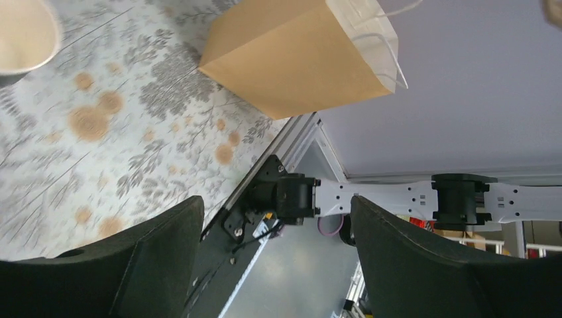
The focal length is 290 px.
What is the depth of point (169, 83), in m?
0.462
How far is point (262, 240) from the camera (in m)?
0.586
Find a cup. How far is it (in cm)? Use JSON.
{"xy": [30, 30], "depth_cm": 27.7}
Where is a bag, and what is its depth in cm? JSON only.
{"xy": [299, 53], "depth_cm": 41.0}
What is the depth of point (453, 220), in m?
0.437
